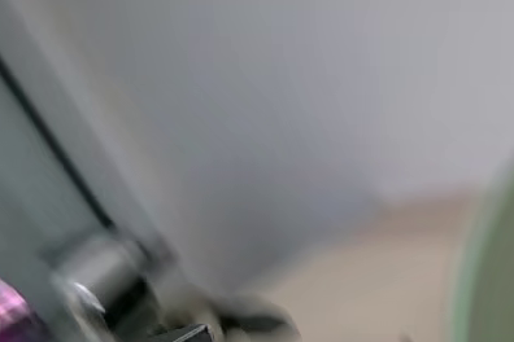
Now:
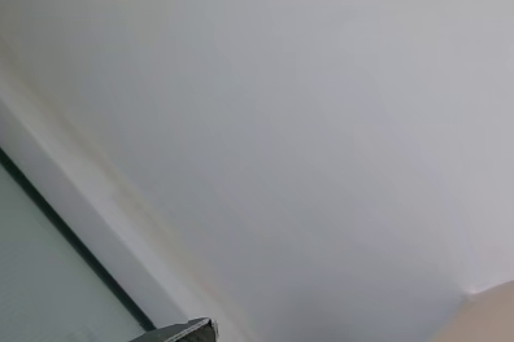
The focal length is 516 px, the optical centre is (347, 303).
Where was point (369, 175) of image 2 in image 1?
[334, 101]
